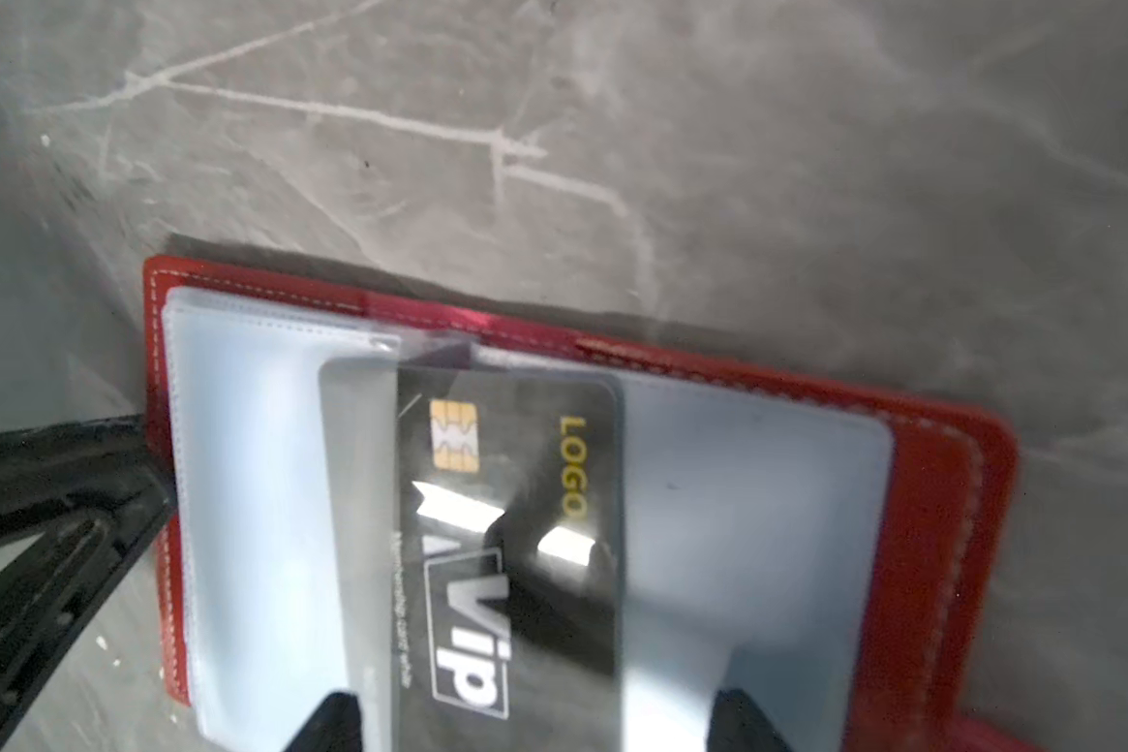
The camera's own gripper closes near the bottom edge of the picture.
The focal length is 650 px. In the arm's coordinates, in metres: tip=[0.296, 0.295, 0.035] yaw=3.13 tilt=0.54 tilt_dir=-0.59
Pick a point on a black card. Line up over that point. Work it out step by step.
Black card: pixel (514, 596)
Going straight down, the gripper lands at: (559, 669)
Offset right in the picture ≈ -0.007 m
Offset up in the picture ≈ 0.011 m
Picture right, in the arm's axes = (cos(yaw), sin(yaw)) = (cos(3.13), sin(3.13)) = (-1.000, 0.012)
Picture up, in the arm's axes = (-sin(yaw), cos(yaw)) = (-0.012, -1.000)
Move = offset right × picture right + offset up × picture up = -0.007 × (-1.000, 0.012) + 0.011 × (-0.012, -1.000) = (0.007, -0.011) m
Goal = tip + move = (0.296, 0.295) + (0.007, -0.011) = (0.303, 0.284) m
Length of the move = √(0.007² + (-0.011)²) = 0.013 m
Lined up before the move (within 0.02 m)? 0.013 < 0.02, so yes
